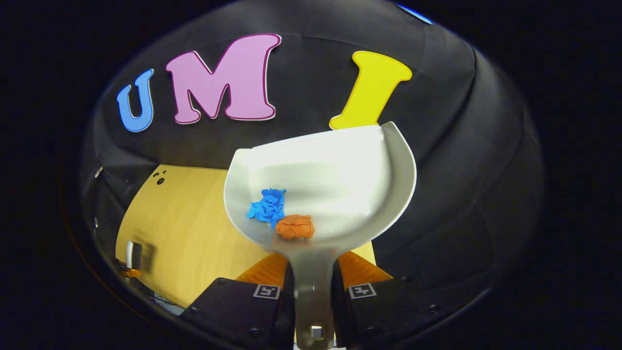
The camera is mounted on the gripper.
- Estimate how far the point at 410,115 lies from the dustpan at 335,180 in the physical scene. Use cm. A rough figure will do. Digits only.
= 40
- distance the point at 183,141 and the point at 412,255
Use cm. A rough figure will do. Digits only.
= 112
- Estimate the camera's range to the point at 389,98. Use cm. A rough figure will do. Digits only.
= 32
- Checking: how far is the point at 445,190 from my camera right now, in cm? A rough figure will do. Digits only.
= 45
